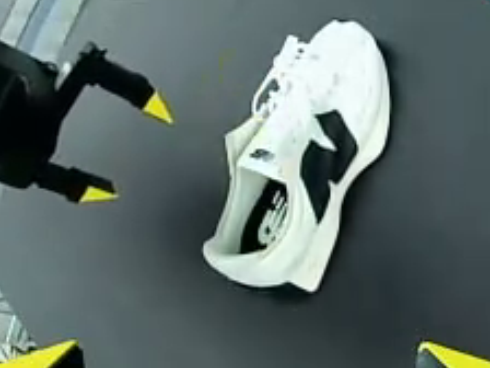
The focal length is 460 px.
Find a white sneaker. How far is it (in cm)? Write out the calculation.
Pixel: (313, 132)
Edge pixels: (240, 126), (353, 180)
Span in the image = √((353 − 240)² + (180 − 126)²) = 125 px
Physical span ≈ 12.0 cm
Distance = focal length × physical span / span in the image = 460 × 12.0 / 125 = 44.2 cm
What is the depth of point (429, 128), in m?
0.427
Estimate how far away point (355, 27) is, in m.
0.455
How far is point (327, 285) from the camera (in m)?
0.450
